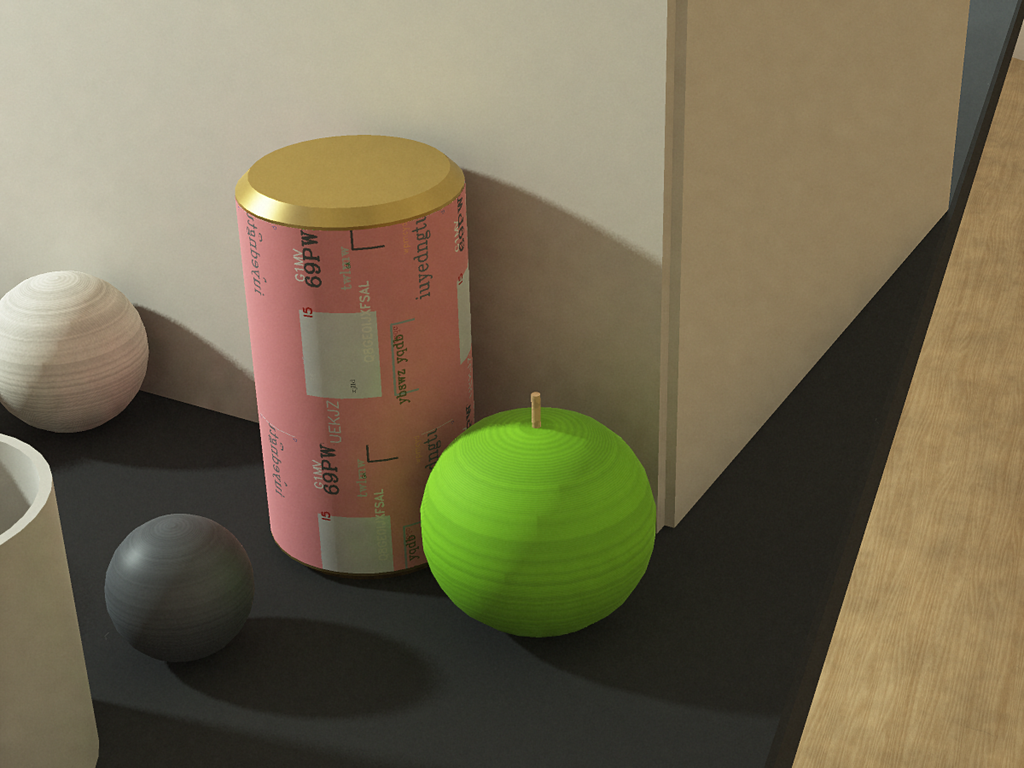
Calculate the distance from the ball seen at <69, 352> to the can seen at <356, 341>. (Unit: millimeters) about 141 mm
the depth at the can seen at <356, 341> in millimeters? about 477 mm
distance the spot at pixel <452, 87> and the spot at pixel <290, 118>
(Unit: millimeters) about 64 mm
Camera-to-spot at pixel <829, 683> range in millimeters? about 1654 mm
